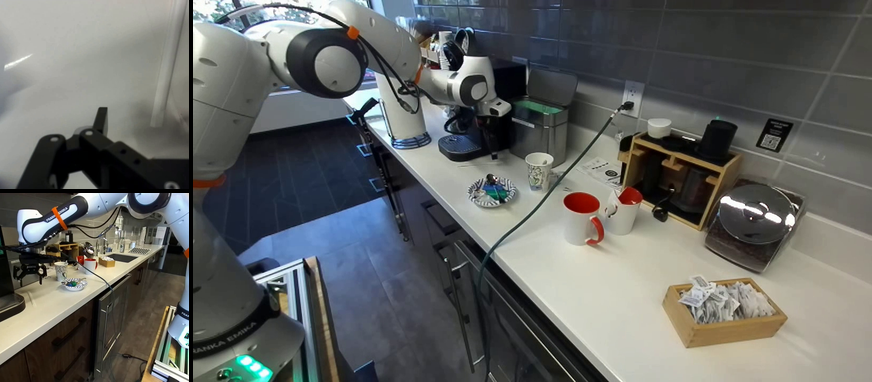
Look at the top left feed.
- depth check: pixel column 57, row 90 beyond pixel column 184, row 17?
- Yep.
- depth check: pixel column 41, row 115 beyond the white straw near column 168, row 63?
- Yep.
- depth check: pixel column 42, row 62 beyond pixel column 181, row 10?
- Yep.
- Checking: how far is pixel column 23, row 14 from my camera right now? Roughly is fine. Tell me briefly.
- 174 millimetres from the camera.
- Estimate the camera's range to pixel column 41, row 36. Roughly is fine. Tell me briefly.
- Pixel column 41, row 36 sits about 181 millimetres away.
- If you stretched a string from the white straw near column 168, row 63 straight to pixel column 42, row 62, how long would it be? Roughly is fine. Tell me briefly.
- Roughly 121 millimetres in a straight line.
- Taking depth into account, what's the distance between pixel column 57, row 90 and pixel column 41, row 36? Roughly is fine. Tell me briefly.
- Roughly 53 millimetres.
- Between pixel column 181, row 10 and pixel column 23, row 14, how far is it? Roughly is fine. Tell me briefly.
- Just about 137 millimetres.
